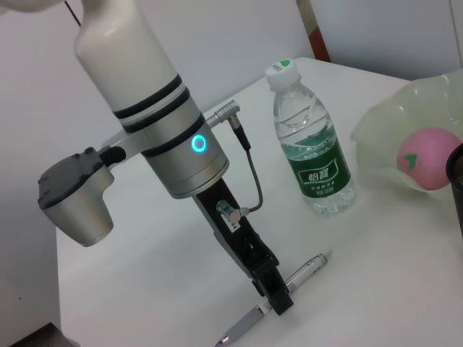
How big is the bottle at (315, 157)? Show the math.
True size ≈ 18.0 cm
Edge pixels: (279, 61), (336, 212)
Size in the image = √((336 - 279)² + (212 - 61)²) = 161 px
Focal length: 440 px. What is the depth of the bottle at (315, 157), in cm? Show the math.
Distance from the camera = focal length × true size / size in the image = 440 × 18.0 / 161 = 49.2 cm
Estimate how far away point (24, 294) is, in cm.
93.3
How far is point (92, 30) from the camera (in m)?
0.28
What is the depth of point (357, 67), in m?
0.86
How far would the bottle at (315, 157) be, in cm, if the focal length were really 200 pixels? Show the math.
Distance from the camera = focal length × true size / size in the image = 200 × 18.0 / 161 = 22.4 cm
